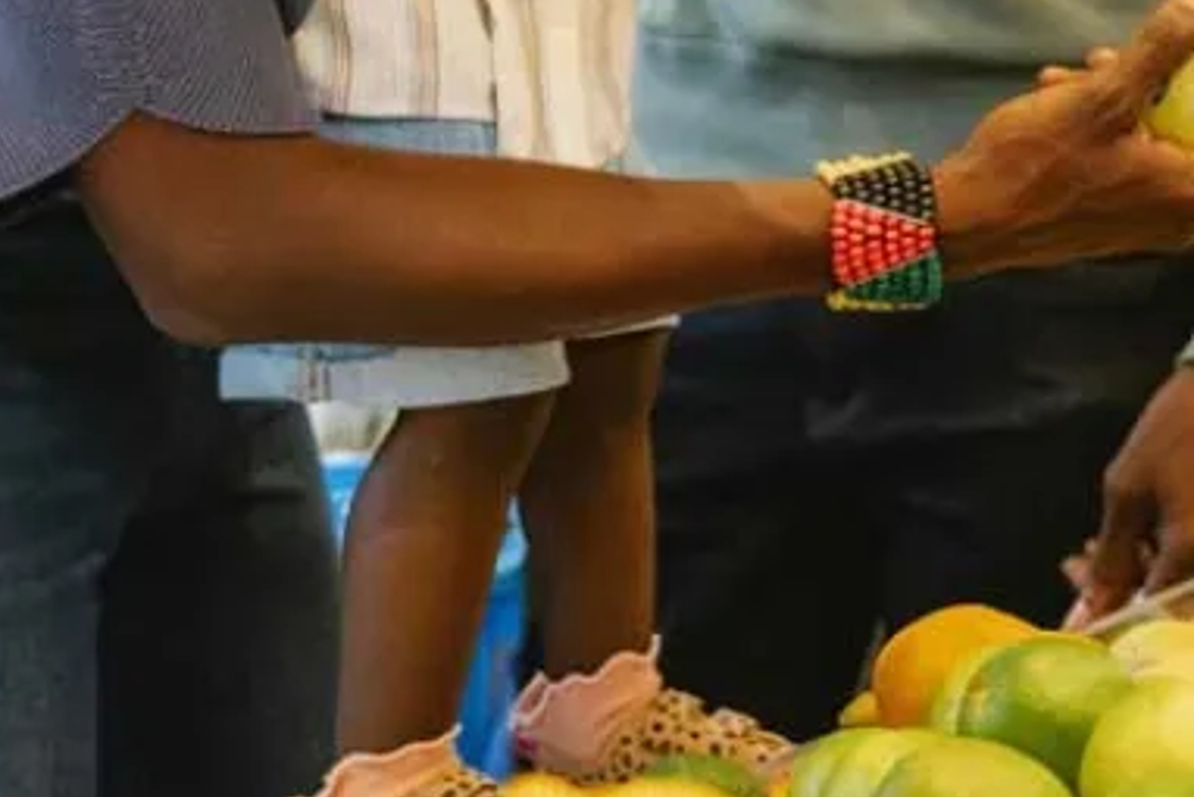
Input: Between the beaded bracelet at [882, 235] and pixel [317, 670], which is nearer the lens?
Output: beaded bracelet at [882, 235]
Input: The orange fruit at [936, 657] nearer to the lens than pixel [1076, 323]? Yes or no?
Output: yes
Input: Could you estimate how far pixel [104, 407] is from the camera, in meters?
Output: 1.88
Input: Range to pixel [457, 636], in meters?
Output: 1.93
